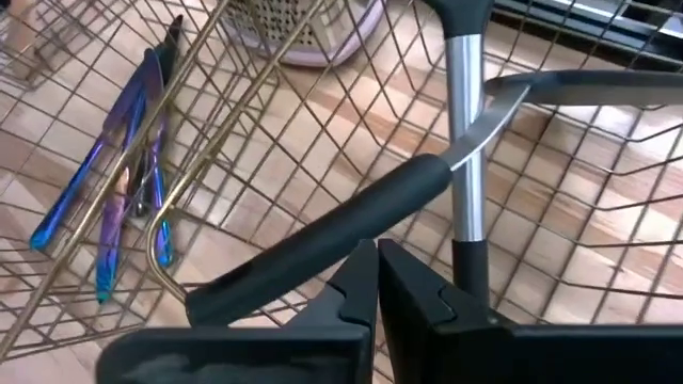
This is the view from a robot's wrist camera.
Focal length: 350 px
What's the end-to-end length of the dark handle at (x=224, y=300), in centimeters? 11 cm
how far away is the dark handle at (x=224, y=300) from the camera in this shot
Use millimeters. 113 mm
